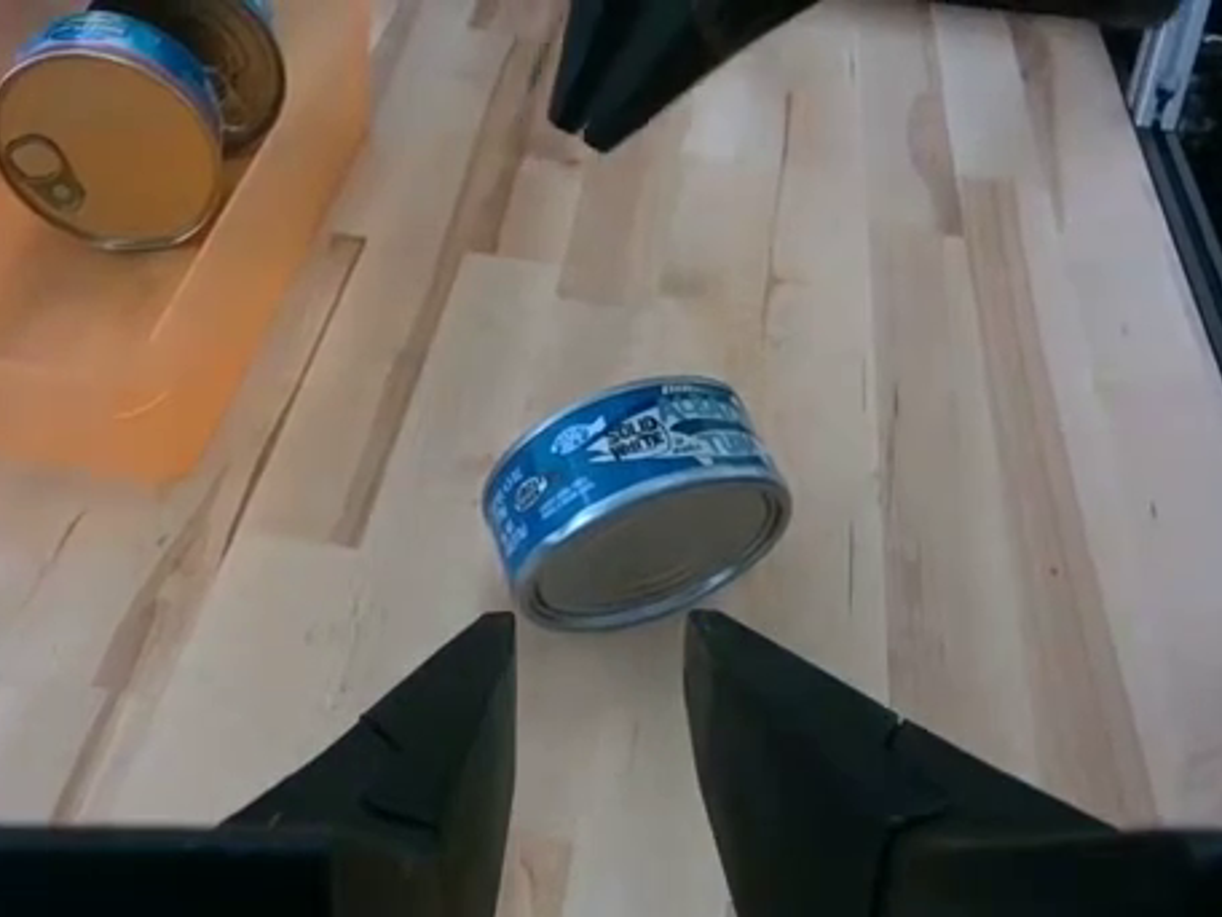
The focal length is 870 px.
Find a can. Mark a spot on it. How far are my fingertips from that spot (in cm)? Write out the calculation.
Where the fingertips would meet: pixel (607, 644), depth ≈ 11.0 cm
Can: pixel (641, 497), depth ≈ 21.2 cm
Ahead = object depth - fingertip depth = 21.2 - 11.0 = 10.2 cm
Right of the fingertips ≈ 1.8 cm
Down from the fingertips ≈ -1.8 cm
Distance = sqrt(ahead^2 + right^2 + down^2) = sqrt(10.2^2 + 1.8^2 + (-1.8)^2) = 10.5 cm
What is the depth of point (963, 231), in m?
0.40
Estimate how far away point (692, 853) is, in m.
0.24
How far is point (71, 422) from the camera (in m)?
0.28
